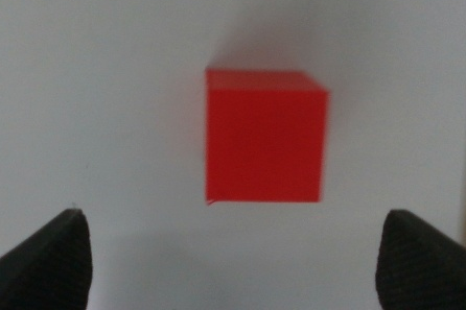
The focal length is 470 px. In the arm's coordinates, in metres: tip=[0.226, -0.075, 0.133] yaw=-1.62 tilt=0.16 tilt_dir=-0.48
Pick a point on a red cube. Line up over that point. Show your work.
Red cube: at (264, 136)
Spot straight below the gripper: (212, 168)
Offset right in the picture ≈ 0.020 m
Offset up in the picture ≈ 0.014 m
Picture right, in the arm's axes = (cos(yaw), sin(yaw)) = (cos(-1.62), sin(-1.62)) = (-0.049, -0.999)
Picture up, in the arm's axes = (-sin(yaw), cos(yaw)) = (0.999, -0.049)
Move = offset right × picture right + offset up × picture up = 0.020 × (-0.049, -0.999) + 0.014 × (0.999, -0.049) = (0.013, -0.021) m
Goal = tip + move = (0.226, -0.075) + (0.013, -0.021) = (0.239, -0.096) m
Distance to move = √(0.013² + (-0.021)²) = 0.025 m
Lined up before moving (within 0.02 m)? 0.025 ≥ 0.02, so no
